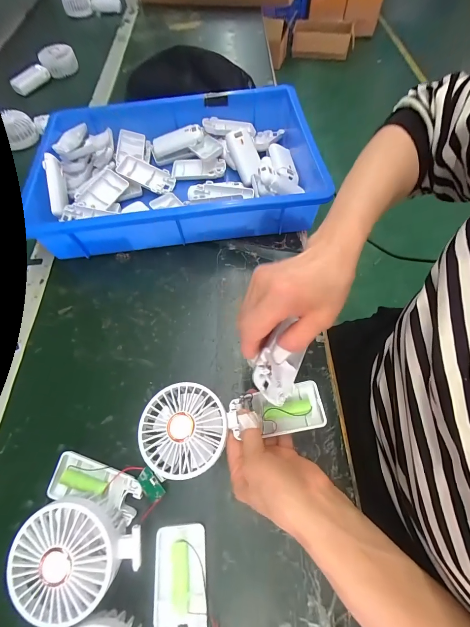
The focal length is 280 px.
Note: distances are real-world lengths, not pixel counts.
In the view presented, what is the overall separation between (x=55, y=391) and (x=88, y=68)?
4.594ft

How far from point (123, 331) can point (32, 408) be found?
0.133m

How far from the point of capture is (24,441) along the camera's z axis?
0.312m

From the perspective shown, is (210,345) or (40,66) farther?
(40,66)

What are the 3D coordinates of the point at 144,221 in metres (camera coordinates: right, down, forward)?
(-0.120, -0.122, 0.367)

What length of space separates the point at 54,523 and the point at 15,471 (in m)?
0.110

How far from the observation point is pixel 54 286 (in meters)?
0.411

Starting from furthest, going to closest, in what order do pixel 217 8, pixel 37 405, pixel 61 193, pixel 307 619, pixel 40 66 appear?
pixel 217 8 > pixel 40 66 > pixel 61 193 > pixel 37 405 > pixel 307 619

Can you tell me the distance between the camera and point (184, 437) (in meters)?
0.263

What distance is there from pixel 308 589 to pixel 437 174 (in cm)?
40.6

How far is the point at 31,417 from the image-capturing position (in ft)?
1.062

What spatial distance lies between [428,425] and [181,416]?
20.9cm

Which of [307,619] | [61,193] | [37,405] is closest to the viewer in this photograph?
[307,619]

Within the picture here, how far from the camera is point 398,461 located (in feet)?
0.852

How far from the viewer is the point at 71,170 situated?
0.487m

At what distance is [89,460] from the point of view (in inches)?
11.23

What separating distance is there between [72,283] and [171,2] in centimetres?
136.2

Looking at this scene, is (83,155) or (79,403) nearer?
(79,403)

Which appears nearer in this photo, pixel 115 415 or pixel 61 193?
pixel 115 415

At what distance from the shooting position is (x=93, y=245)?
0.410 m

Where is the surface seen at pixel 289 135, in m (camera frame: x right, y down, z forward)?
(0.104, -0.337, 0.523)

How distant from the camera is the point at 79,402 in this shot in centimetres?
33.2

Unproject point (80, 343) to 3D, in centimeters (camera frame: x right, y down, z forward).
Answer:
(-20.8, 4.0, 37.0)
